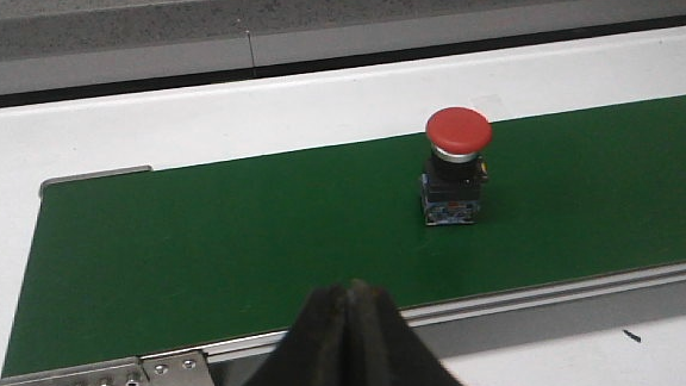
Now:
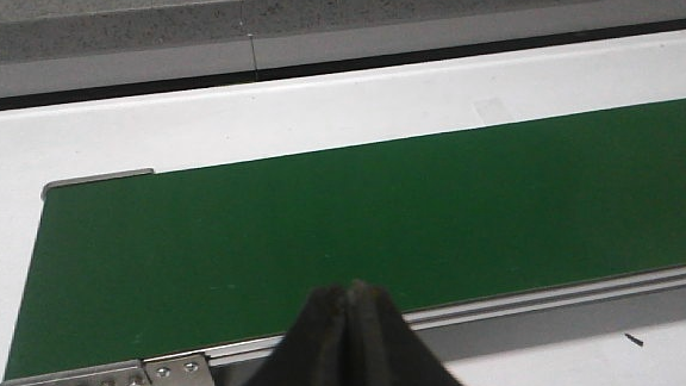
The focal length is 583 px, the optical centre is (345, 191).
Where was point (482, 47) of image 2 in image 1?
[481, 43]
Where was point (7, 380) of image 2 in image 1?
[5, 378]
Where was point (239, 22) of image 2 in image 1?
[237, 19]
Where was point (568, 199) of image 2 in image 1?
[566, 196]
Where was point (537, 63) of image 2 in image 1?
[536, 60]
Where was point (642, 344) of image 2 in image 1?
[640, 340]
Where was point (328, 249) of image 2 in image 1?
[325, 246]
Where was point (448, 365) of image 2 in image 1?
[446, 363]
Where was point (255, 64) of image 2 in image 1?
[253, 62]
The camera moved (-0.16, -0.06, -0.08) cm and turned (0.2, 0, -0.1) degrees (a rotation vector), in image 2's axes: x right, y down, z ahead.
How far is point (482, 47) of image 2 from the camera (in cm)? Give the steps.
Match in image 1: (481, 43)
Lens distortion: small
Without the rotation = (481, 43) rotated by (-0.2, 0, 0.1) degrees = (481, 45)
Disparity in y = 45 − 47 = -2 px, too small to triangulate
Depth ≈ 63.5 cm
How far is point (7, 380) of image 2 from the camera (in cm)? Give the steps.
Match in image 1: (5, 378)
Lens distortion: small
Without the rotation = (5, 378) rotated by (-0.2, 0, 0.1) degrees = (4, 380)
Disparity in x = 4 − 7 = -3 px, too small to triangulate
Depth ≈ 31.9 cm
